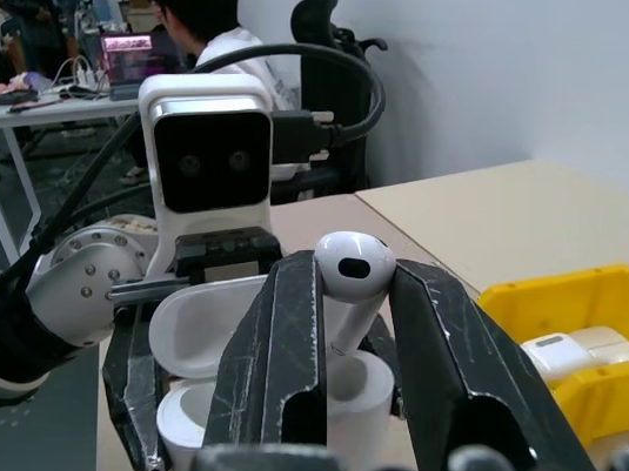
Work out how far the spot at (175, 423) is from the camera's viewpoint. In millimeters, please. Approximately 104 mm
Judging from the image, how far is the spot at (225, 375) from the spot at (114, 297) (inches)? Approximately 4.2 in
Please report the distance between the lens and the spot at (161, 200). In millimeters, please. Approximately 167 mm
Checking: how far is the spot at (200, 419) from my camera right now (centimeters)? Approximately 10.8 cm
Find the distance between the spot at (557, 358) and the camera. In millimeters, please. Approximately 353 mm
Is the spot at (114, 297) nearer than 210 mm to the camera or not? Yes
